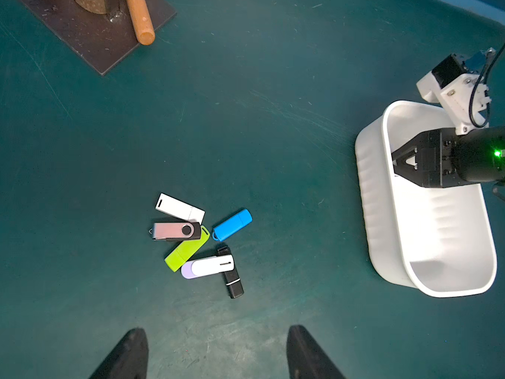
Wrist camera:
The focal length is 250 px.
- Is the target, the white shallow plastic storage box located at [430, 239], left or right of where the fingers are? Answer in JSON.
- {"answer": "right"}
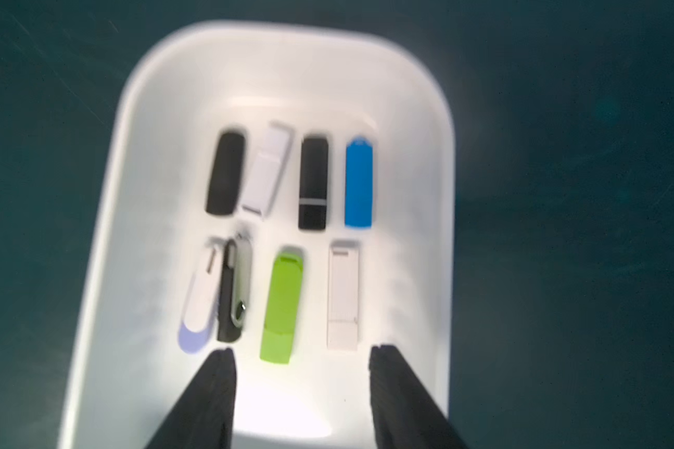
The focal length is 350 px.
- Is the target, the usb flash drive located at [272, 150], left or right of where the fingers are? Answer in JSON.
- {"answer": "left"}
